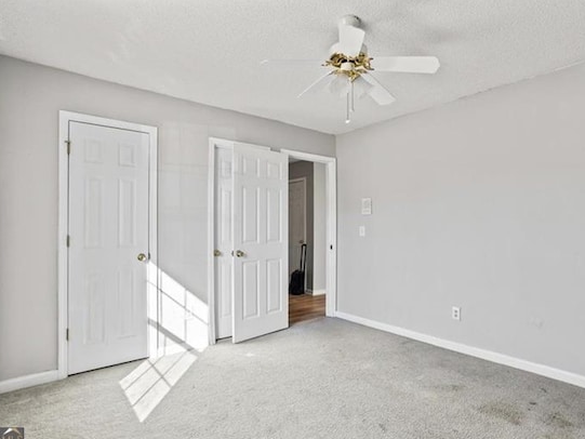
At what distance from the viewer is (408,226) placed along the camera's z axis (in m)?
3.99

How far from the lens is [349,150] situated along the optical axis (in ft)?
15.5

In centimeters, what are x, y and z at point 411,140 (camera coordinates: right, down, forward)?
(128, -85, 397)

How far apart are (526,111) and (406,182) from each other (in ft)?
4.29

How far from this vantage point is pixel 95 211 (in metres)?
3.10

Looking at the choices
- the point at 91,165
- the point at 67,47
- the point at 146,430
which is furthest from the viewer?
the point at 91,165

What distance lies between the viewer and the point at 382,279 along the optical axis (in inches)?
168

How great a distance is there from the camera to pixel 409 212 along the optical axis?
399 cm

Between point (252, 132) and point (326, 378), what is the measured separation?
2.61m

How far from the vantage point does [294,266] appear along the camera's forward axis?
6.67 metres

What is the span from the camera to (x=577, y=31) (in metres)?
2.31

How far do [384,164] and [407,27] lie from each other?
82.4 inches

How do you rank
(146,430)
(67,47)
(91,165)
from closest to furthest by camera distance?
1. (146,430)
2. (67,47)
3. (91,165)

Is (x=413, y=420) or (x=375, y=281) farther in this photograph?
(x=375, y=281)

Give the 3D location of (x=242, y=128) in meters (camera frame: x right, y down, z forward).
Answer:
(-0.53, -0.98, 4.04)

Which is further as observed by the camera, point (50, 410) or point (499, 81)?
point (499, 81)

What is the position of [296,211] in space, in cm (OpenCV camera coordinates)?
(9, -15, 682)

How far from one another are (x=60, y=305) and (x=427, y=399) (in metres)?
2.80

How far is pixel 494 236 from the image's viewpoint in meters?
3.25

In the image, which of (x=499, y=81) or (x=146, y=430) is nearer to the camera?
(x=146, y=430)

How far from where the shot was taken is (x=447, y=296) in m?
3.61

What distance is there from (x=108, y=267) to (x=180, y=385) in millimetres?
1145

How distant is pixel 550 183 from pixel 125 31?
10.7 ft
